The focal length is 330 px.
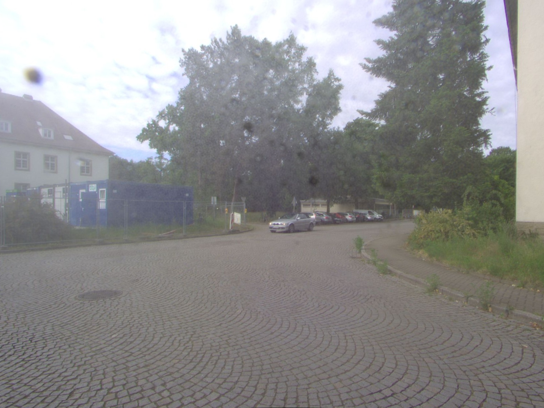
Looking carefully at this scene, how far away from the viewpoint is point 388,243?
15624mm

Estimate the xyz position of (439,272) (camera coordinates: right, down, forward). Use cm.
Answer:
(433, 171, 842)

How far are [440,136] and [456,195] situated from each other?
319 cm

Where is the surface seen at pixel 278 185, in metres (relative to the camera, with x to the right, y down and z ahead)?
(0.89, -2.40, 44.55)

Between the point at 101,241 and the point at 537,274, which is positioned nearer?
the point at 537,274

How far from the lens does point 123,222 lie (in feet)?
65.9

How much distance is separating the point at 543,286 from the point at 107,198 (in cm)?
1972

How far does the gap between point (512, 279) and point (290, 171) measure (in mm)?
38101

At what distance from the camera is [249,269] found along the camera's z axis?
895 cm

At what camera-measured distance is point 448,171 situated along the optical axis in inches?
659

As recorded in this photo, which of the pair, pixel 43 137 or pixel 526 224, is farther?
pixel 43 137

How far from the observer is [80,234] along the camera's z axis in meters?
17.1

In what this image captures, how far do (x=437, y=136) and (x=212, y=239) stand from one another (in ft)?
40.7

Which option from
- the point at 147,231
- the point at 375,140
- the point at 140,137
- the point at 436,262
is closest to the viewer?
the point at 436,262

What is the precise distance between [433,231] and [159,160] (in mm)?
67950

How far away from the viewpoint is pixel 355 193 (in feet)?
202

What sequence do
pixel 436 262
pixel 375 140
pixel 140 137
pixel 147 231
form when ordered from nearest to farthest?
pixel 436 262, pixel 375 140, pixel 147 231, pixel 140 137

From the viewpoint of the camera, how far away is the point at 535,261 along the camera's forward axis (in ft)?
22.7

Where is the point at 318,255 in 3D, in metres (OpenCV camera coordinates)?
(1.73, 1.83, 12.17)

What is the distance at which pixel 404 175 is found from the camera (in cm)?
1596

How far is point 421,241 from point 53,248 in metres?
14.7

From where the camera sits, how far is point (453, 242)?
1135 cm

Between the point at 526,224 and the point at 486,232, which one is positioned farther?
the point at 526,224
